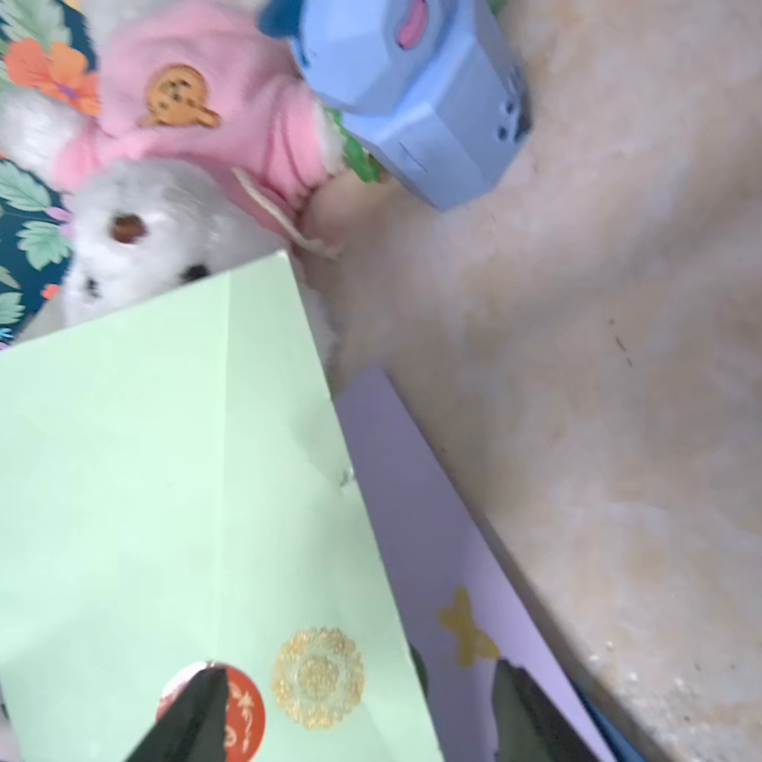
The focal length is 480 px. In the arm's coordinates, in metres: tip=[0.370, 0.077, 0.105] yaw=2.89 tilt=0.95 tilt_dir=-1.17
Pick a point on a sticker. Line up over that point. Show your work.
Sticker: at (321, 674)
Where the gripper would land: (527, 633)
Offset right in the image ≈ -0.026 m
Offset up in the image ≈ -0.004 m
Image right, in the arm's axes = (cos(yaw), sin(yaw)) = (cos(2.89), sin(2.89)) = (-0.969, 0.249)
Image up, in the arm's axes = (-sin(yaw), cos(yaw)) = (-0.249, -0.969)
Move = offset right × image right + offset up × image up = -0.026 × (-0.969, 0.249) + (-0.004) × (-0.249, -0.969) = (0.026, -0.003) m
Goal = tip + move = (0.370, 0.077) + (0.026, -0.003) = (0.396, 0.074) m
Length of the move = √(0.026² + (-0.003)²) = 0.026 m
Lined up already (within 0.02 m)? 0.026 ≥ 0.02, so no
